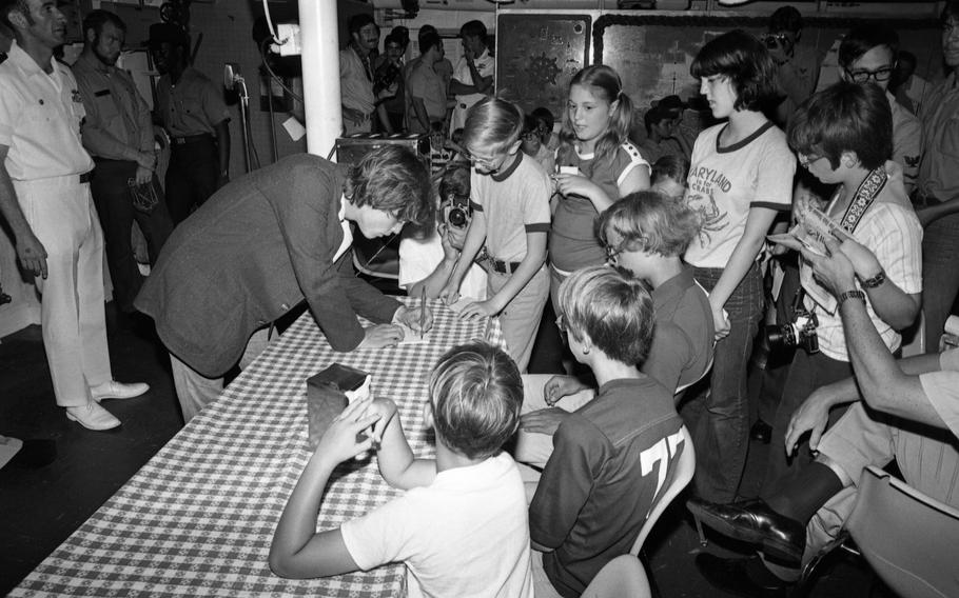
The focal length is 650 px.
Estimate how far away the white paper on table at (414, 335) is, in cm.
233.2
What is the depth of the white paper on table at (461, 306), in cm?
272.1
